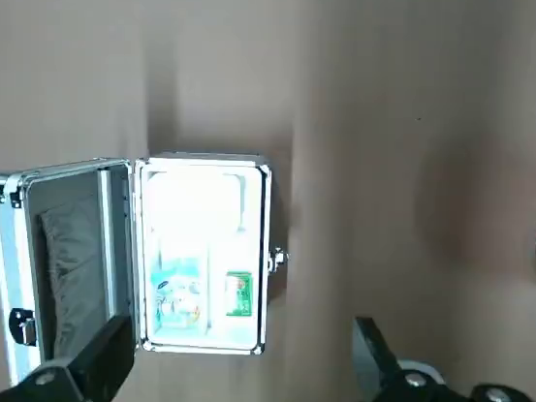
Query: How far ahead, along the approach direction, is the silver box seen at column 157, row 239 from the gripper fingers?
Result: 329 mm from the fingertips.
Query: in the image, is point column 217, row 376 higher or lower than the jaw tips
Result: Point column 217, row 376 is lower in the image.
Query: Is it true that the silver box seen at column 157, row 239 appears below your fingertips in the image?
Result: No.
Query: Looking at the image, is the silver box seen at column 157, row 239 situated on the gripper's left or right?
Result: Left, that's it.
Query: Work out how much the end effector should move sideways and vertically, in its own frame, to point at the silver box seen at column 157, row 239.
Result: The gripper should go 138 mm to the left and 42 mm down.
